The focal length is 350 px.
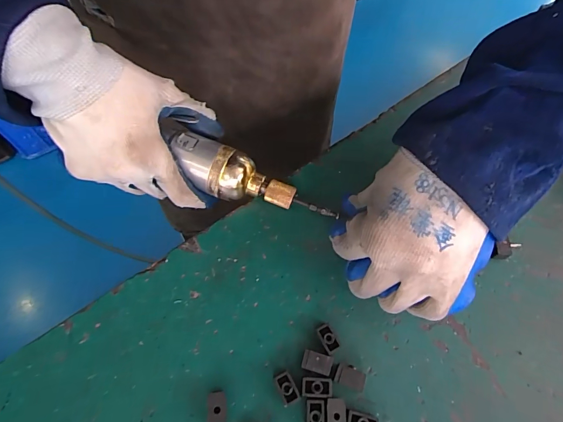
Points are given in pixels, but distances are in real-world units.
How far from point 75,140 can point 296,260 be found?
175mm

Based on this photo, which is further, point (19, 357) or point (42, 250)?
point (42, 250)

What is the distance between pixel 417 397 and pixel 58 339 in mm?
239

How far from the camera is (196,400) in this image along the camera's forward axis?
0.223 m

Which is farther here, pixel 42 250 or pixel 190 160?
pixel 42 250

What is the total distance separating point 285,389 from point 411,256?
0.113m

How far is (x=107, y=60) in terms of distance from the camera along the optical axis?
0.775 feet

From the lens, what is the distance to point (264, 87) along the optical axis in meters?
0.463

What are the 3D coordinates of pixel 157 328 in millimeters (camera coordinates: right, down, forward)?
(-85, 80, 245)

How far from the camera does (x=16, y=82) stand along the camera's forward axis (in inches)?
8.90

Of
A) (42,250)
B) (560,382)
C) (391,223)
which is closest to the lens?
(391,223)

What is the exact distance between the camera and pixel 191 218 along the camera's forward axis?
70.4 centimetres

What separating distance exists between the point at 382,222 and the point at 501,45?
11.6 cm

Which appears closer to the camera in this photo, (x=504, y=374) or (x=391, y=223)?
(x=391, y=223)

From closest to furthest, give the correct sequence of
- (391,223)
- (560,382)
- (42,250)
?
(391,223)
(560,382)
(42,250)

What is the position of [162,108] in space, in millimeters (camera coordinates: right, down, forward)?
(-86, -75, 259)

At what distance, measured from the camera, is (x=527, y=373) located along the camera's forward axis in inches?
8.97

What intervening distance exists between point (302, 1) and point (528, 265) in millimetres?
321

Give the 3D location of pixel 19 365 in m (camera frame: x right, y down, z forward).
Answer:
(-0.168, 0.100, 0.233)

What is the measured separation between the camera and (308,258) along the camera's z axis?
0.267 m

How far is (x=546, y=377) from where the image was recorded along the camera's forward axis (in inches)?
8.93

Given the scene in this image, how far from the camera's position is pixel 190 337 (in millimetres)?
242

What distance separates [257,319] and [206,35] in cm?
30.1
